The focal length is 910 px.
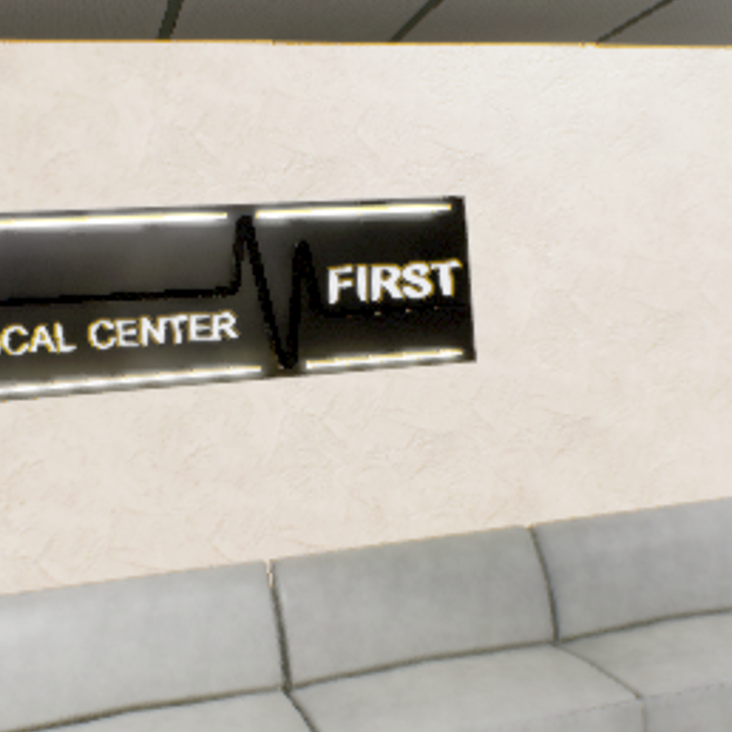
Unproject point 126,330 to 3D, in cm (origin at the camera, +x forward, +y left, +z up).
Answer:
(366, 100, 14)

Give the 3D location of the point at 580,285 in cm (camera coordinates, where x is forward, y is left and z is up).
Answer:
(442, -99, 37)

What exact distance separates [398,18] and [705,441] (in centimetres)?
252

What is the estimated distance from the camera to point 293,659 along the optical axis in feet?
11.9

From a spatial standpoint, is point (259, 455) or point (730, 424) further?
point (730, 424)

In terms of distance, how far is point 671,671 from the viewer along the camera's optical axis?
3.65 meters

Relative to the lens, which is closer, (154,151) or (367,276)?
(154,151)

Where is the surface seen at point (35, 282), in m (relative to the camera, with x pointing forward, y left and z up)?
(3.54, 1.33, 0.33)

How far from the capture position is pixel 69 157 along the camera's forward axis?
364 centimetres

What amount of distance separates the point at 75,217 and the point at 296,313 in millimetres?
982

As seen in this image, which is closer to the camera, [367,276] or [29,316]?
[29,316]

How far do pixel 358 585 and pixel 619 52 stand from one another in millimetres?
2789

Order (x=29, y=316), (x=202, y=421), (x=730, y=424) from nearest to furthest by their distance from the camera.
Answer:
1. (x=29, y=316)
2. (x=202, y=421)
3. (x=730, y=424)

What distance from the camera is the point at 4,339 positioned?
11.3 feet

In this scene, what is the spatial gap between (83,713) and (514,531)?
6.56 ft

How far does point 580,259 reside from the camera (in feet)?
14.5

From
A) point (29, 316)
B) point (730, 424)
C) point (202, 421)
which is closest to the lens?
point (29, 316)

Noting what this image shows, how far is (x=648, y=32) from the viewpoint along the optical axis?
14.0ft

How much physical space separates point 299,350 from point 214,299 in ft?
1.40

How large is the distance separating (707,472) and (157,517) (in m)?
2.72

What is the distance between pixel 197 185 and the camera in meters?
3.81

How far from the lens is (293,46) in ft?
13.0

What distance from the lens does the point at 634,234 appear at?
451 cm
